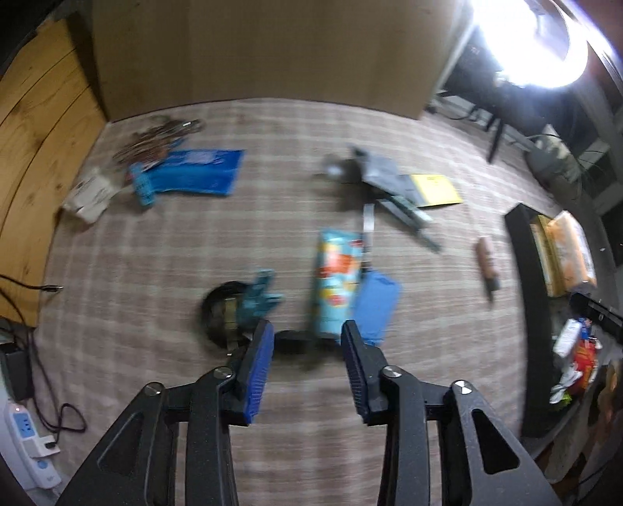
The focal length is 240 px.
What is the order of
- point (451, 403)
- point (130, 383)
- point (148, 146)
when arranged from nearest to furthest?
point (451, 403)
point (130, 383)
point (148, 146)

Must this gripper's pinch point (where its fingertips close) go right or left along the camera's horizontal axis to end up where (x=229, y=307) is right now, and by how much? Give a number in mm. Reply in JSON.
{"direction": "left", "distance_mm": 64}

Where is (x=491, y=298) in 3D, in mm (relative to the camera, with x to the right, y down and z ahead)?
(222, 42, 225)

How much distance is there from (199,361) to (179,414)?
11.9 cm

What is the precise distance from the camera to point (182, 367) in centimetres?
16.4

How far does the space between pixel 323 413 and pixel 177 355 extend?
0.420 ft

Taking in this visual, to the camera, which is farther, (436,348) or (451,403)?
(436,348)

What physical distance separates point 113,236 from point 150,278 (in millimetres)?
76

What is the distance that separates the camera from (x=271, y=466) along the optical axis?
142 mm

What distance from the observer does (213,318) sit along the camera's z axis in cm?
18.0

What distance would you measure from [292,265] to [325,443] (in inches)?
6.17

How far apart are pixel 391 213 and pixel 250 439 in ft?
0.831

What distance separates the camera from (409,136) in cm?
30.3

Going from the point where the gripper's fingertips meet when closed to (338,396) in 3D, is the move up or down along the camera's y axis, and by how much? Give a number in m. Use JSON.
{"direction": "down", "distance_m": 0.073}

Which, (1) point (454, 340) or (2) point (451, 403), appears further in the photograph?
(1) point (454, 340)

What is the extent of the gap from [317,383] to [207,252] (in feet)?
0.481

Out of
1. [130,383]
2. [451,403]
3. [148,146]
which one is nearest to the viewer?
[451,403]

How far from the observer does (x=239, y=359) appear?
0.085 metres

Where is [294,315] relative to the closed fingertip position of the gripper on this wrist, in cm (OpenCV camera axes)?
(-1.1, 0.7, 6.2)

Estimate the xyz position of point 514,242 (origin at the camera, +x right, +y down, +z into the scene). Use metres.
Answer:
(0.314, -0.033, 0.263)

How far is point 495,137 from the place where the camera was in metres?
0.307

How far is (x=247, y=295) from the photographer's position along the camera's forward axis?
18.4 centimetres

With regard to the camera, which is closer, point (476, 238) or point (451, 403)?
point (451, 403)

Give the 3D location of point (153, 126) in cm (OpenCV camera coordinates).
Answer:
(-22.1, -19.6, 24.7)

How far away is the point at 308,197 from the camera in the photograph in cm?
23.5

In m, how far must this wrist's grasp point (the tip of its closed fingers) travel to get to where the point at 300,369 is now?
0.067

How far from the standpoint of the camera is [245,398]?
0.068 meters
